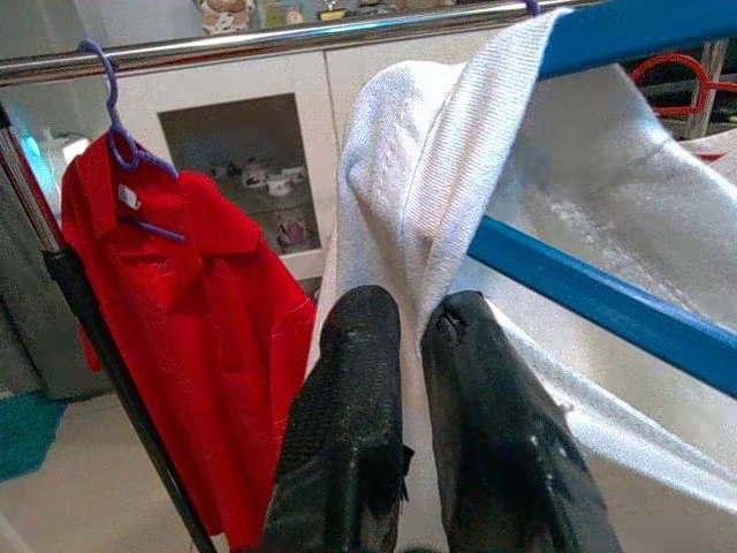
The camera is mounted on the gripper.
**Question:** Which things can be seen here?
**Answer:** Red garment, white fabric, hangers, metal rail, gripper, white cabinet

**Question:** Measure the straight-line distance from pixel [395, 126] to the white shirt at [403, 195].
**Answer:** About 2.0 cm

**Question:** Quick one: pixel [395, 126] nearer the lens than pixel [84, 188]? Answer yes or no.
**Answer:** Yes

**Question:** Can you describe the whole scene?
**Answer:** A gripper with two black fingers is at a white garment that drapes around a blue hanger. To the left, a red collared garment hangs on a purple hanger from a shiny metal rail. Behind the rack is a white cabinet with a glass panel showing dishware inside.

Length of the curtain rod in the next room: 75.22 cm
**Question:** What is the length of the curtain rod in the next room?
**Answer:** 75.22 cm

**Question:** Ranking pixel [329, 380] and the white shirt at [403, 195] by distance from the camera, which comes out farther?
**Answer:** The white shirt at [403, 195]

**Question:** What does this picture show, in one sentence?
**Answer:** A black two-fingered gripper is holding white fabric beside a clothes rack where a red garment hangs.

